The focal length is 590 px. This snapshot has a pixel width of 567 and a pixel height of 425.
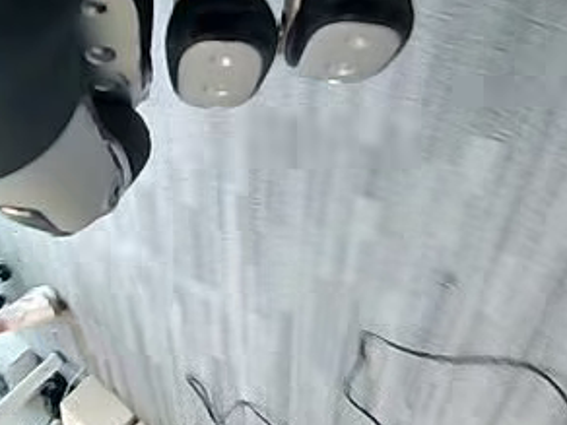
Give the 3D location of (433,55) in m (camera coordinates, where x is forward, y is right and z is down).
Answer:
(0.825, 0.196, -0.212)

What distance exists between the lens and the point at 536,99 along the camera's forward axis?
801mm

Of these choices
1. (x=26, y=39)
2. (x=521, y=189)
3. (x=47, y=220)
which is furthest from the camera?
(x=521, y=189)

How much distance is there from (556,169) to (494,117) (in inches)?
3.96

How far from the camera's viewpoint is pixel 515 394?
1.06 m

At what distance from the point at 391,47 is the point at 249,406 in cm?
151.1

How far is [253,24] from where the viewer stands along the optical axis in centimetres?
10.9

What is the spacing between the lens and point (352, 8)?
0.10m

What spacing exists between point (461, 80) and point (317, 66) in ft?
2.50

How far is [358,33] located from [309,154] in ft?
2.85

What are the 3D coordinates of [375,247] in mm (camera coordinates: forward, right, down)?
(1017, 144, 54)

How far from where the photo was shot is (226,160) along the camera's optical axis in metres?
1.06

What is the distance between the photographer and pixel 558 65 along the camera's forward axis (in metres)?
0.76

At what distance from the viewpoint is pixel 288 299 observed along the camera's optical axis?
1.18 meters

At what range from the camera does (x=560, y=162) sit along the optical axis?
0.84 metres

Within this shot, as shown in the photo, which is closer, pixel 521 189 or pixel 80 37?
pixel 80 37

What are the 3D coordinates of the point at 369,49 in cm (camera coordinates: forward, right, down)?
(11.0, 1.5, -3.0)

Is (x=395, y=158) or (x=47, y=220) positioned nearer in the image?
(x=47, y=220)

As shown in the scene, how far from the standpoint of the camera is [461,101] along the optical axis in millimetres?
845

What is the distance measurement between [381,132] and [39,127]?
2.779 feet

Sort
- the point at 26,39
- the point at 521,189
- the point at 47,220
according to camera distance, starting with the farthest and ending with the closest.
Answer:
the point at 521,189 → the point at 47,220 → the point at 26,39

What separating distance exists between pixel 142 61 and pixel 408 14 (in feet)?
0.19
